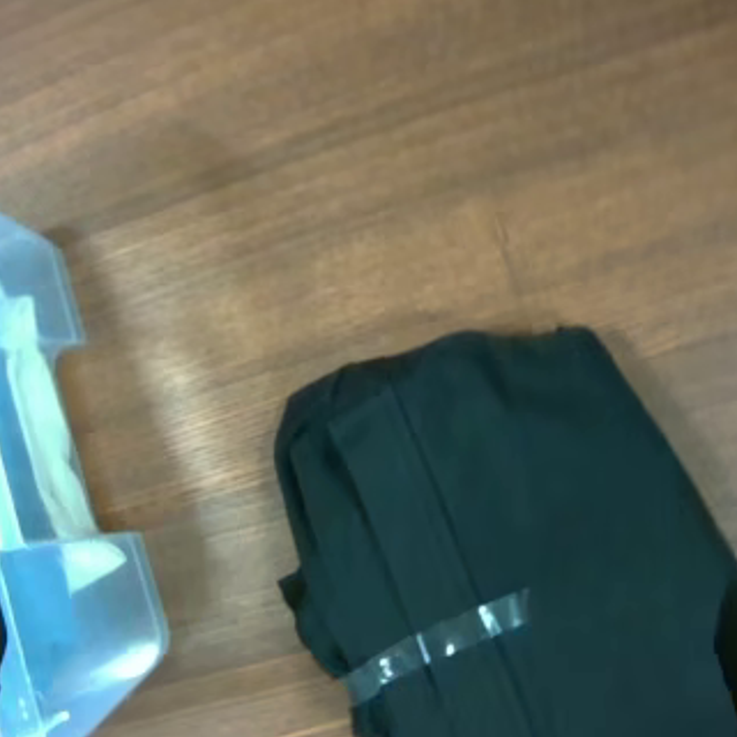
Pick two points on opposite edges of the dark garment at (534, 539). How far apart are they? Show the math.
True size ≈ 17.8 cm
Edges: (298, 546), (719, 534)
Size in pixels = √((719 − 298)² + (546 − 534)²) = 421 px
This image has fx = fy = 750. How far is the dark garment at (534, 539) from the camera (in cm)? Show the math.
Distance from the camera = focal length × true size / size in pixels = 750 × 17.8 / 421 = 31.7 cm
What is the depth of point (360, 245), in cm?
37.6
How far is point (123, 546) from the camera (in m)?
0.36
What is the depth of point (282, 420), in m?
0.36
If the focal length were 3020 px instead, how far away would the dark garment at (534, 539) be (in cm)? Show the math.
Distance from the camera = focal length × true size / size in pixels = 3020 × 17.8 / 421 = 127.7 cm
